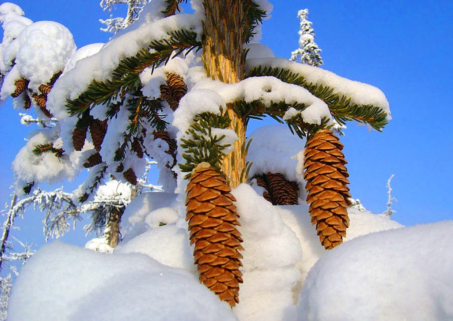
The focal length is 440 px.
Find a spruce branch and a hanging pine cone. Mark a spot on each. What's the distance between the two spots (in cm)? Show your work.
Spruce branch: at (329, 98), depth: about 34.5 cm
Hanging pine cone: at (214, 233), depth: about 24.6 cm
Gap in the image plane: about 12.6 cm
Depth gap = 34.5 - 24.6 = 9.9 cm
Distance = sqrt(gap in the image plane^2 + depth gap^2) = sqrt(12.6^2 + 9.9^2) = 16.0 cm
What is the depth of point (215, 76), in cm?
34.4
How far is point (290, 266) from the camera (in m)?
0.276
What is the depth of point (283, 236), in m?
0.276
